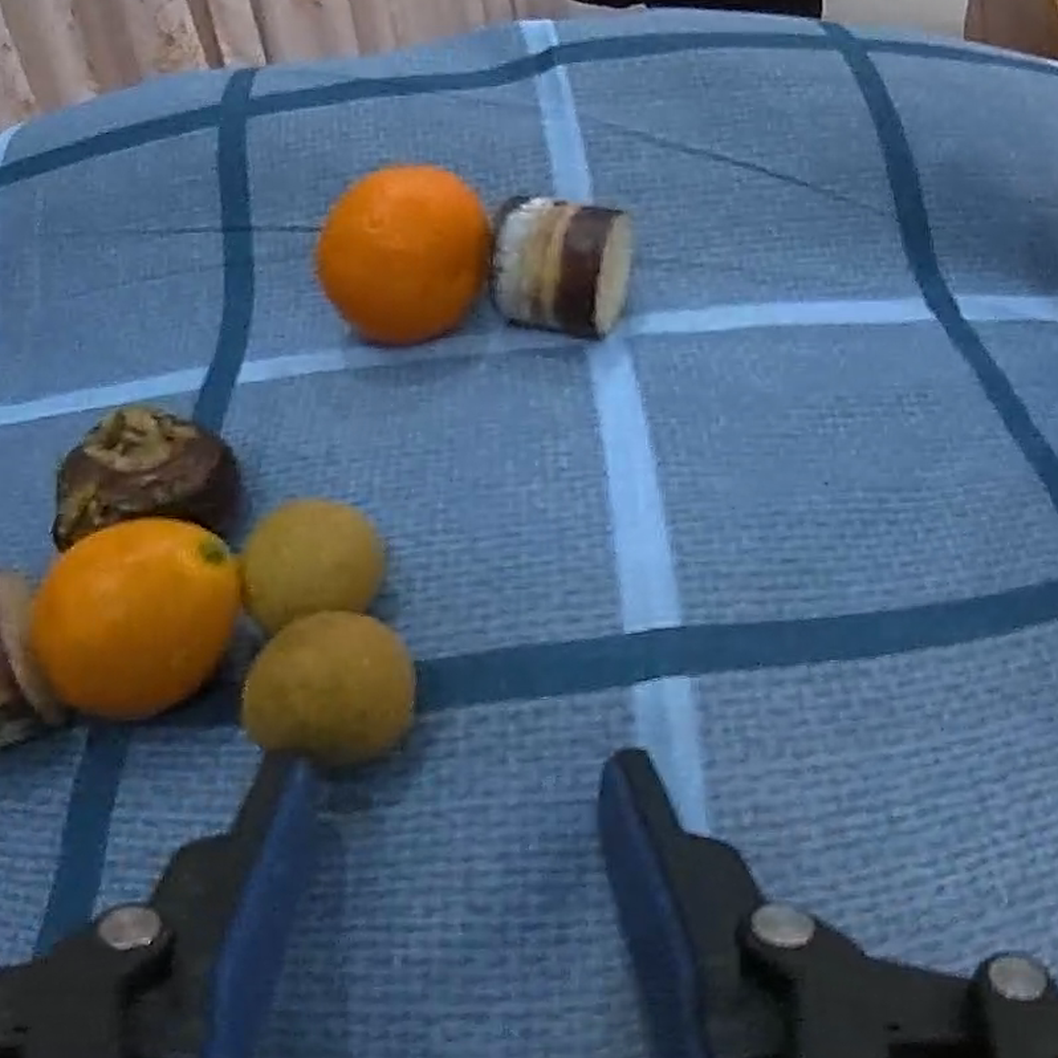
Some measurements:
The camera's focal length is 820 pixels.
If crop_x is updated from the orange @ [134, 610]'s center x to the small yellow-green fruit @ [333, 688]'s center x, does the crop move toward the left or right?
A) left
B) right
B
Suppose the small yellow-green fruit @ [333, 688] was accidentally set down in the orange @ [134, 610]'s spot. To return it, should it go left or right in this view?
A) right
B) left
A
